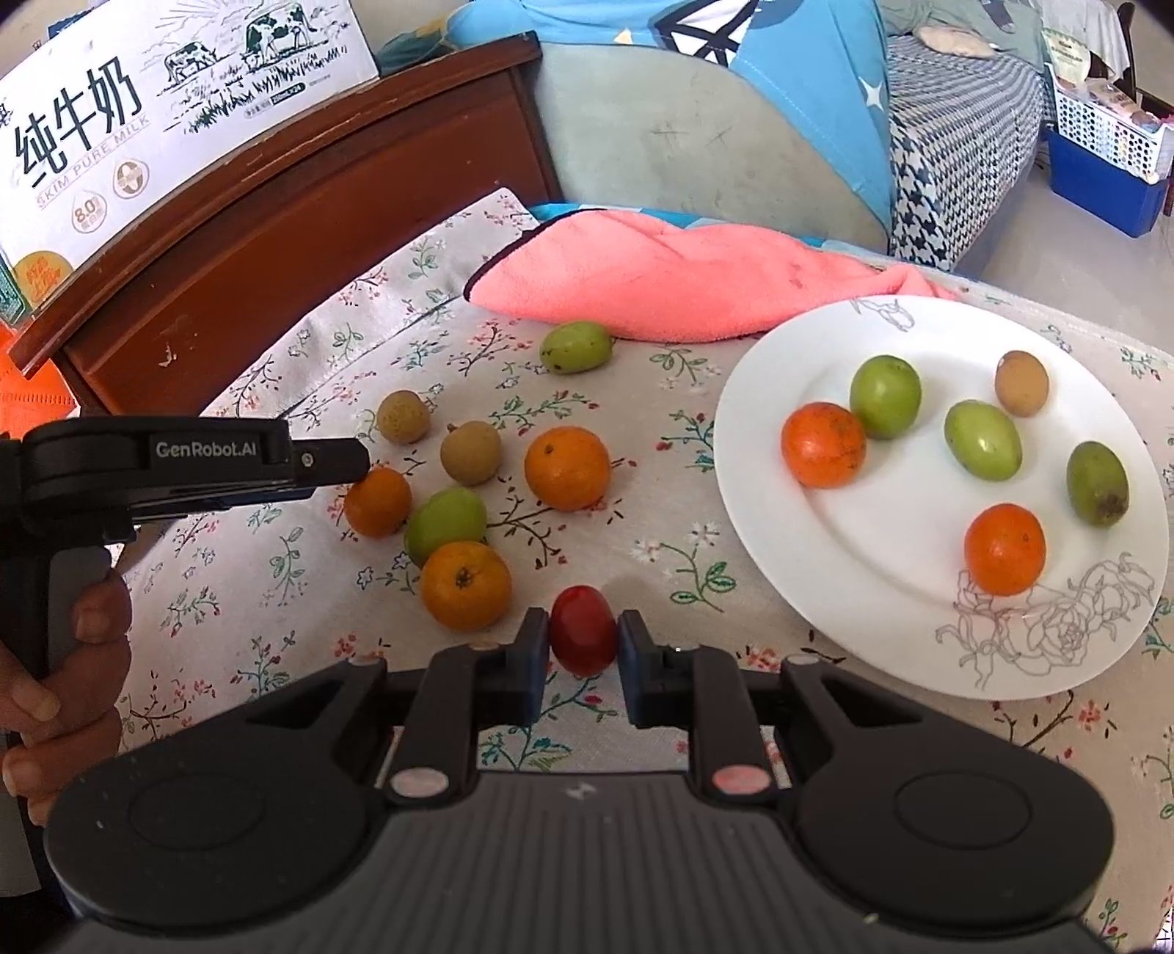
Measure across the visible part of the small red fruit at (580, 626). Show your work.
Physical size ≈ 2.3 cm
Edge pixels: (571, 587), (593, 674)
Size in the image = √((593 − 571)² + (674 − 587)²) = 90 px
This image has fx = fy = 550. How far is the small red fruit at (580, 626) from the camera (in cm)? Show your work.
Depth = focal length × physical size / size in the image = 550 × 2.3 / 90 = 14.1 cm
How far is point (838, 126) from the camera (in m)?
0.264
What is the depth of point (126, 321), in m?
0.270
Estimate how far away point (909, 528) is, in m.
0.169
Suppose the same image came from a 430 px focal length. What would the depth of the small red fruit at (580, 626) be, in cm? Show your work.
Depth = focal length × physical size / size in the image = 430 × 2.3 / 90 = 11.0 cm
